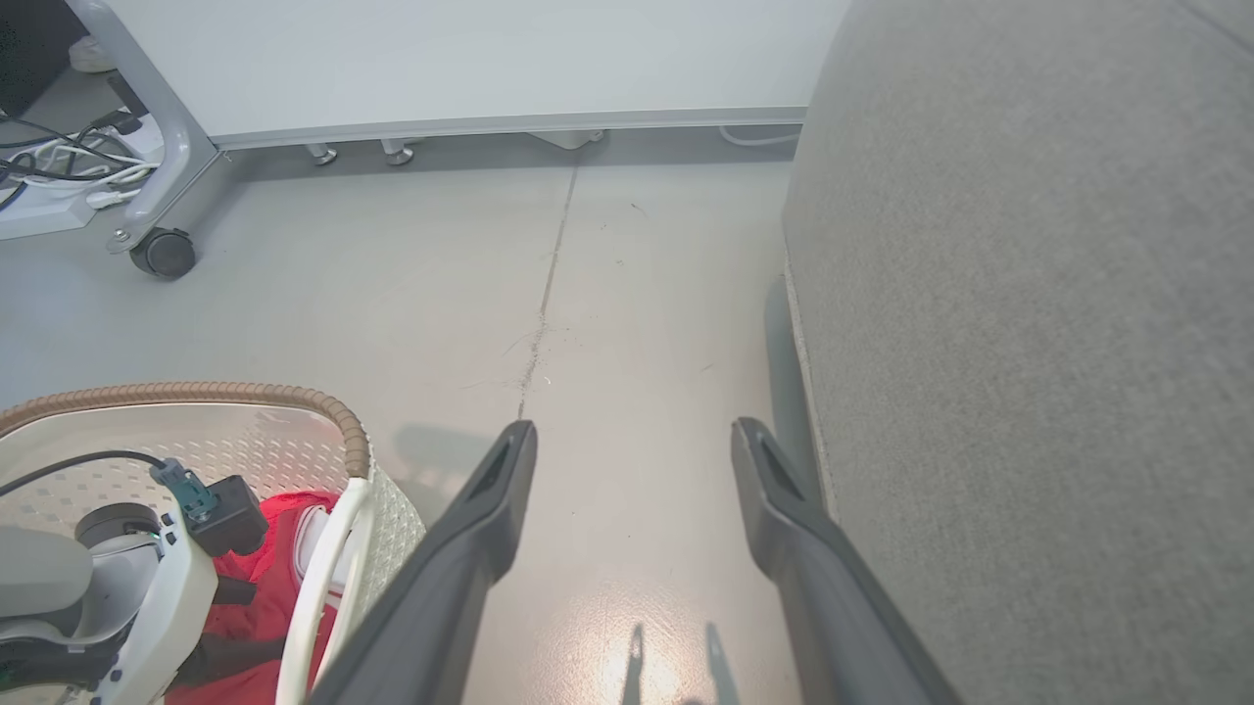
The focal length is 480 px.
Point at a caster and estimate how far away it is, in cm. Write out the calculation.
Position in the image: (163, 256)
Edges: (147, 272), (186, 235)
Span in pixels = √((186 - 147)² + (272 - 235)²) = 54 px
True span ≈ 6.1 cm
Depth = focal length · true span / span in pixels = 480 · 6.1 / 54 = 54.2 cm
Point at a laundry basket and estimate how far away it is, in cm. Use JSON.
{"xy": [276, 434], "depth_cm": 30.7}
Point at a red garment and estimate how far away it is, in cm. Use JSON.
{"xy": [232, 620], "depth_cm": 28.5}
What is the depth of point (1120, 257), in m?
0.114
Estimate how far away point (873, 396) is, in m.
0.214
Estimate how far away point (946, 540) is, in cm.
15.9
